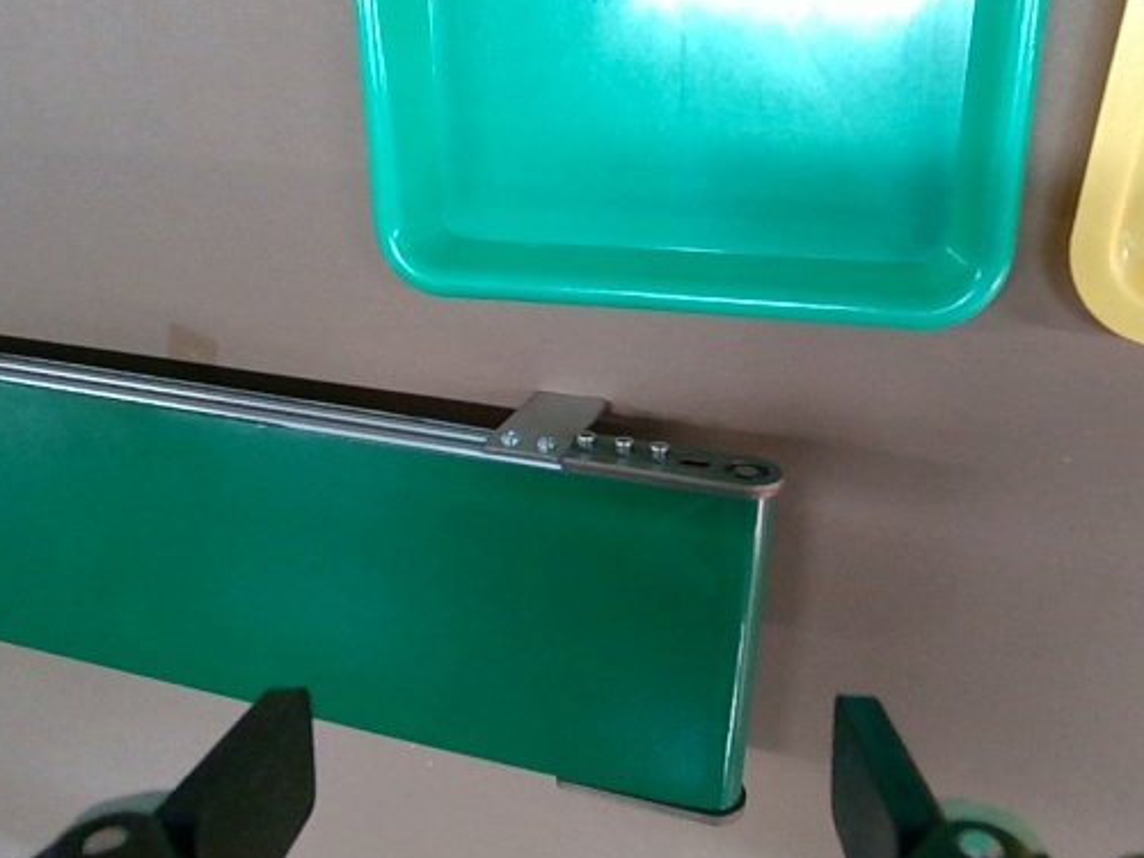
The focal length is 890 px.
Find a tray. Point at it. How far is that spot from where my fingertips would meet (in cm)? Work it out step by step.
Where the fingertips would meet: at (581, 717), depth ~ 16.4 cm
Tray: at (717, 76), depth ~ 33.8 cm
Ahead = object depth - fingertip depth = 33.8 - 16.4 = 17.4 cm
Right of the fingertips ~ 4.0 cm
Down from the fingertips ~ -18.2 cm
Straight-line distance = sqrt(ahead**2 + right**2 + down**2) = sqrt(17.4**2 + 4.0**2 + (-18.2)**2) = 25.5 cm
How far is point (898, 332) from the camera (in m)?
0.35
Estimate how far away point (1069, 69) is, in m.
0.31
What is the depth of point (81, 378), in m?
0.39
